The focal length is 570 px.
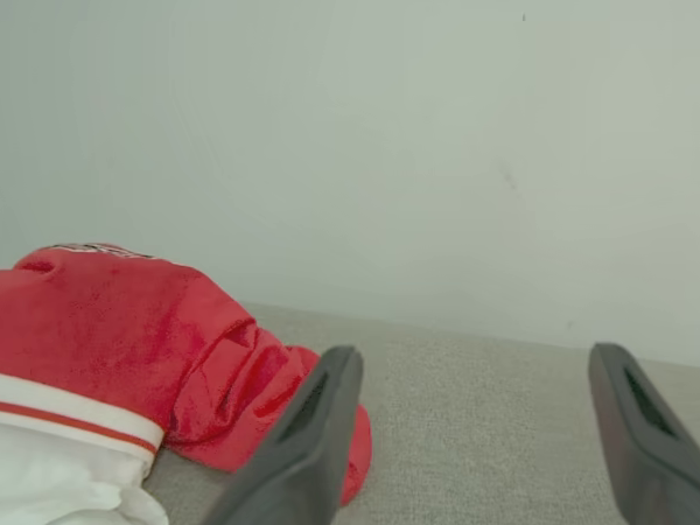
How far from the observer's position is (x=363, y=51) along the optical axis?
1.913ft

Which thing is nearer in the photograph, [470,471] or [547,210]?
[470,471]

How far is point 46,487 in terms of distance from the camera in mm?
221

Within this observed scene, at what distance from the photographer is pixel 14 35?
0.61 m

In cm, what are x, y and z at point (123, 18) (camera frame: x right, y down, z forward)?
(-21.2, -23.1, 59.2)

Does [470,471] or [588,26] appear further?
[588,26]

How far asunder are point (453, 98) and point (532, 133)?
0.308 feet

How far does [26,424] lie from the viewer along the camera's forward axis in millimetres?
228

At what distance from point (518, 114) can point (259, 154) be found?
276 millimetres

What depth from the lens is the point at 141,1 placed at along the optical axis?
0.58 m

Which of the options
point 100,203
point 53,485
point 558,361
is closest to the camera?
point 53,485

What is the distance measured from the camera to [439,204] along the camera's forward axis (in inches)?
25.06

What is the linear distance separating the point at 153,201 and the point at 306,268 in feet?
0.57

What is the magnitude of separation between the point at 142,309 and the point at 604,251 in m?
0.54

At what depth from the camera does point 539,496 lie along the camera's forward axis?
25.6cm

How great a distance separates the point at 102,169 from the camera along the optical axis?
654 millimetres

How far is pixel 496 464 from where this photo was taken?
275mm

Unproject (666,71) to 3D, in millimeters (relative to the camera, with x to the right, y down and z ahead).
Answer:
(332, -203, 561)

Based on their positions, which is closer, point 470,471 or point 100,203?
point 470,471

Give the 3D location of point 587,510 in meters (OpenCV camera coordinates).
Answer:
(0.109, 0.116, 0.249)

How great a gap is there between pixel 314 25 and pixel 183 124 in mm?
167

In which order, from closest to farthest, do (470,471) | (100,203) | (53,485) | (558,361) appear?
(53,485), (470,471), (558,361), (100,203)

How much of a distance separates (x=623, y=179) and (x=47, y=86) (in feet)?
1.99
